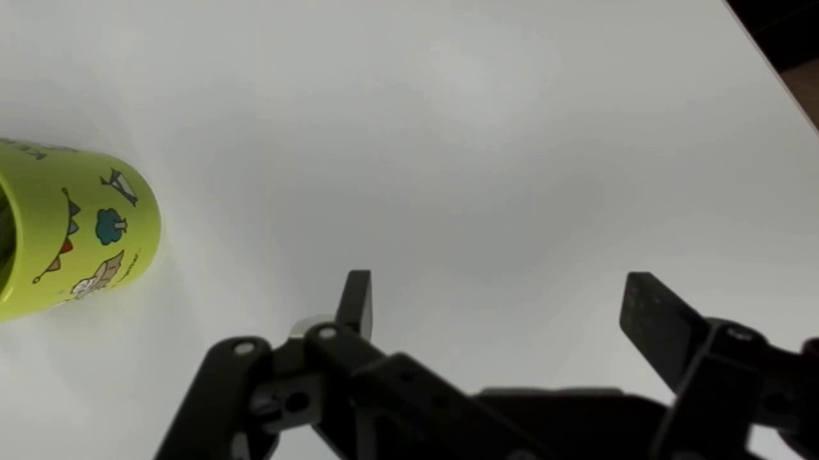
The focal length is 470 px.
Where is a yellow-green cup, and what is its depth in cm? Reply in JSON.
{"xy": [78, 202], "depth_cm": 21.9}
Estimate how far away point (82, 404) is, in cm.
29.6
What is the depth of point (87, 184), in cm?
23.0
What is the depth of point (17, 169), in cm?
19.4
